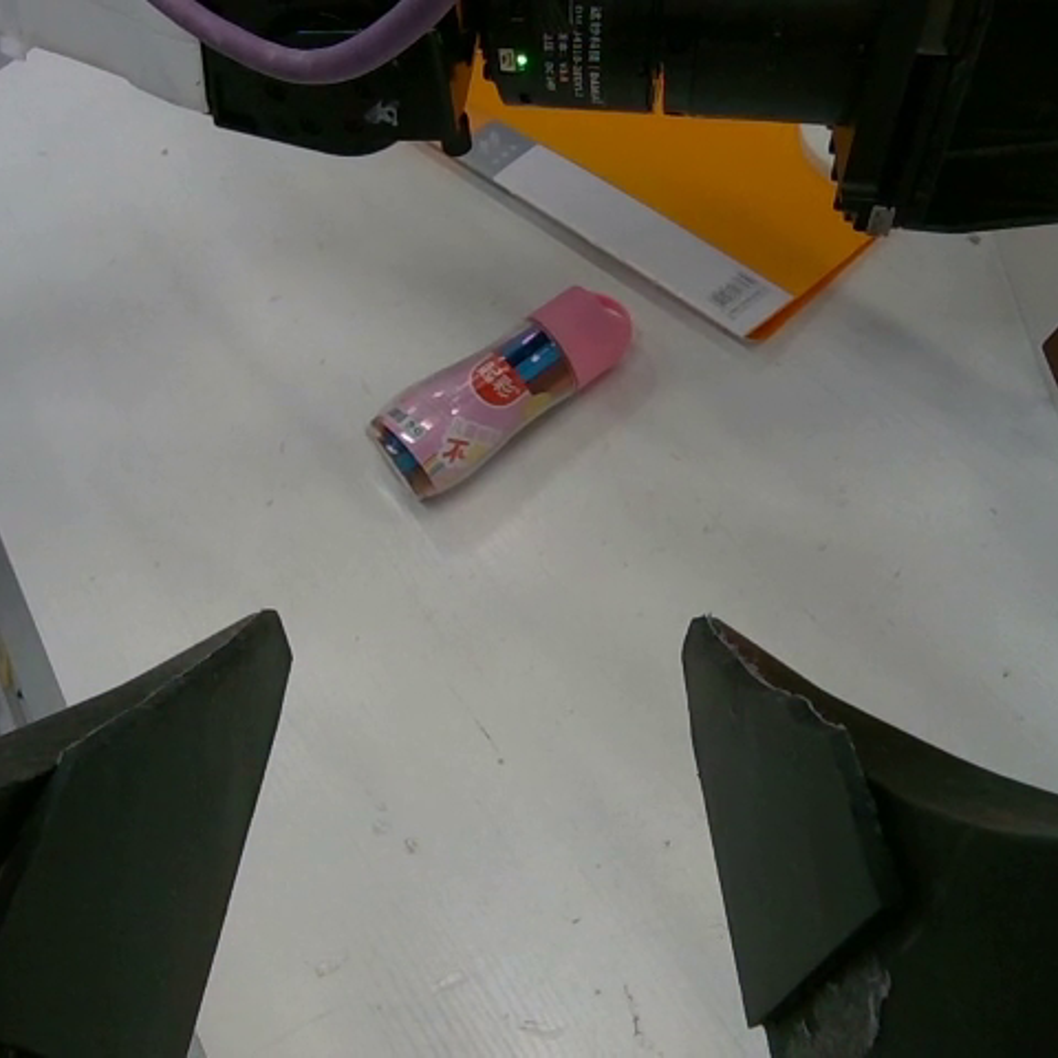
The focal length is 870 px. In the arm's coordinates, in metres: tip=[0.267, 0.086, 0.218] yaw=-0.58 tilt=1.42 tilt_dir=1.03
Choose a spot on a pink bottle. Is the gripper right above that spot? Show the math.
Pink bottle: at (501, 397)
Going straight down, the gripper lands at: (622, 853)
Error right in the picture: about -0.039 m
Error up in the picture: about 0.189 m
Picture right, in the arm's axes = (cos(yaw), sin(yaw)) = (cos(-0.58), sin(-0.58)) = (0.836, -0.548)
Picture up, in the arm's axes = (-sin(yaw), cos(yaw)) = (0.548, 0.836)
Move = error right * picture right + error up * picture up = -0.039 * (0.836, -0.548) + 0.189 * (0.548, 0.836) = (0.071, 0.179) m
Goal = tip + move = (0.267, 0.086) + (0.071, 0.179) = (0.338, 0.265) m
Distance to move = sqrt(0.071^2 + 0.179^2) = 0.193 m
Lined up (within 0.02 m)? 0.193 >= 0.02, so no
